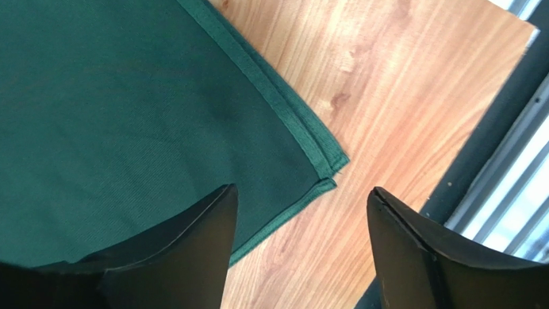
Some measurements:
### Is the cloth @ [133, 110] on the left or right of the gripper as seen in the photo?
Left

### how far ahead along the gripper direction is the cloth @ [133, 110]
5.1 centimetres

